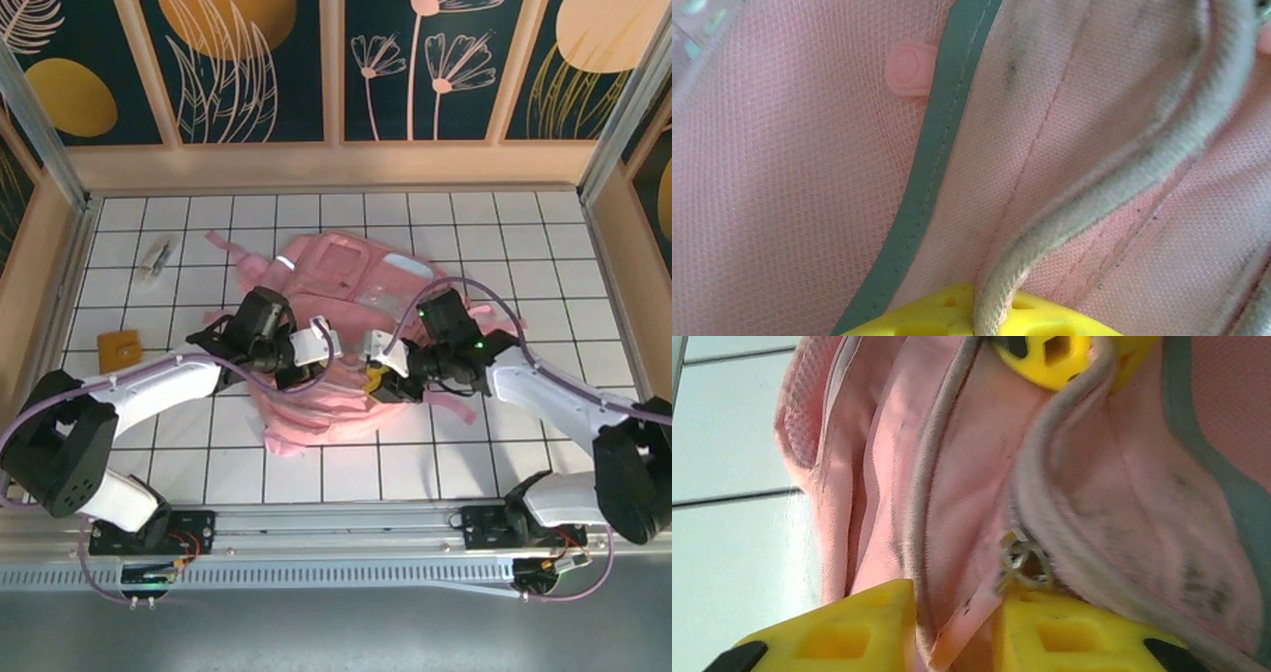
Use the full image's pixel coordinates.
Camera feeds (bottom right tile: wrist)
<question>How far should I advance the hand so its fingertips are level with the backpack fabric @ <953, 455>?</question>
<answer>The backpack fabric @ <953, 455>: 0.032 m.</answer>
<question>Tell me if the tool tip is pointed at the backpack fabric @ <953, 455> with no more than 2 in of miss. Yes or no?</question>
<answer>yes</answer>
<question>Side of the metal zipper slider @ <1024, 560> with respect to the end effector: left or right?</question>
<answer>Confirmed: right.</answer>
